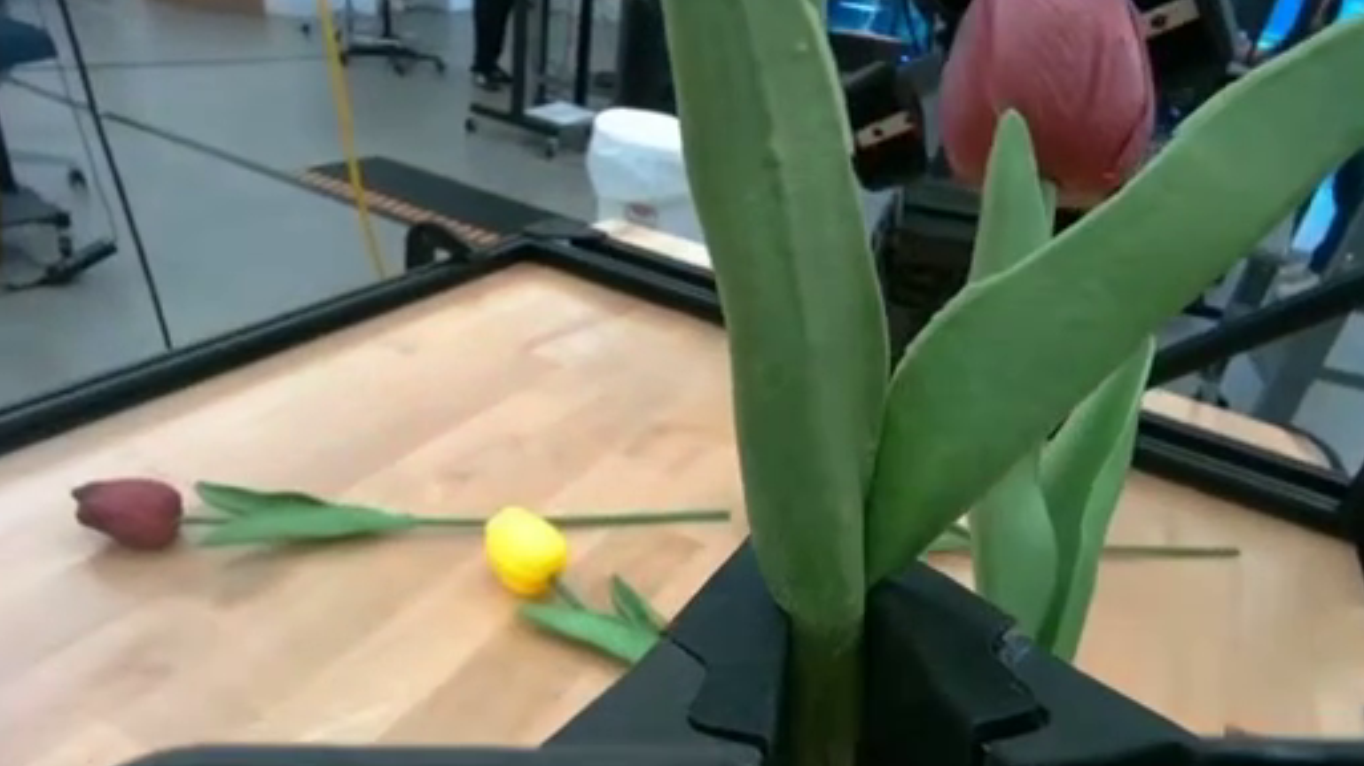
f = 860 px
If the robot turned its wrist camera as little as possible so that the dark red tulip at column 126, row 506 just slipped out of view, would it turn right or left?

Right.

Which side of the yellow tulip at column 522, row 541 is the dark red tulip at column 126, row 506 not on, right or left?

Right.

